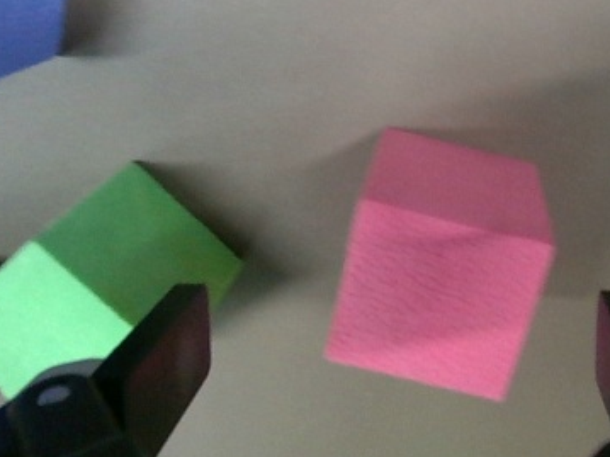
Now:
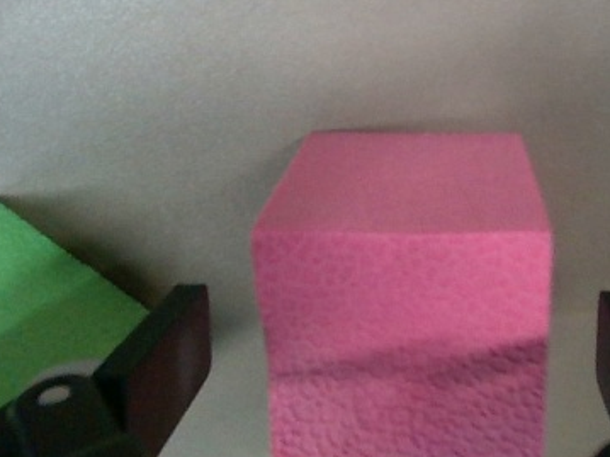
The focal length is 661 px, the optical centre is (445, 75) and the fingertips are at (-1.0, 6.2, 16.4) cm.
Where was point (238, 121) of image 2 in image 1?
[330, 112]
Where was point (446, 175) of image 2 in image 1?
[486, 189]
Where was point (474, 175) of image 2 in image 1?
[507, 191]
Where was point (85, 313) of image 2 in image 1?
[199, 257]
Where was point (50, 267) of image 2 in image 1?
[175, 220]
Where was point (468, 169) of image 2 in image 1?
[502, 185]
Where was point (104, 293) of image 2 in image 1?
[210, 242]
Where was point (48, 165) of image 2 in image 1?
[179, 139]
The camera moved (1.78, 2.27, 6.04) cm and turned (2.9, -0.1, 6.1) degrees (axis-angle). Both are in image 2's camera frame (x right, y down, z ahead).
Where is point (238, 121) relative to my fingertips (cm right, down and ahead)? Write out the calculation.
In image 1: (330, 112)
Lens distortion: small
With the camera's turn undone = (330, 112) rotated by (-2.9, 0.1, -6.1) degrees = (337, 158)
Disparity in x = 337 - 238 = 99 px
Pixels from centre = 337 - 445 = -108 px
Depth = (focal length * move right - pixels from centre * move ahead) / disparity = (661 * 1.78 - (-108) * 6.04) / 99 = (1176.58 - (-652.32)) / 99 = 1828.9 / 99 = 18.5 cm
Right of the camera = (x - centre x) * depth / focal length = (238 - 445) * 18.5 / 661 = -5.8 cm
Down from the camera = (y - centre y) * depth / focal length = (121 - 75) * 18.5 / 661 = 1.3 cm
Offset = (right, down, depth) - fingertips = (-5.8, 1.3, 18.5) - (-1.0, 6.2, 16.4) = (-4.8, -4.9, 2.1) cm
Would closing now pinch that exact spot? no
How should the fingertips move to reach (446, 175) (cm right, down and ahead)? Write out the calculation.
In image 1: (486, 189)
Lens distortion: small
With the camera's turn undone = (486, 189) rotated by (-2.9, 0.1, -6.1) degrees = (501, 219)
Disparity in x = 501 - 446 = 55 px
Pixels from centre = 501 - 445 = 56 px
Depth = (focal length * move right - pixels from centre * move ahead) / disparity = (661 * 1.78 - 56 * 6.04) / 55 = (1176.58 - 338.24) / 55 = 838.34 / 55 = 15.2 cm
Right of the camera = (x - centre x) * depth / focal length = (446 - 445) * 15.2 / 661 = 0.0 cm
Down from the camera = (y - centre y) * depth / focal length = (175 - 75) * 15.2 / 661 = 2.3 cm
Offset = (right, down, depth) - fingertips = (0.0, 2.3, 15.2) - (-1.0, 6.2, 16.4) = (1.0, -3.9, -1.2) cm
Would closing now pinch that exact spot? no
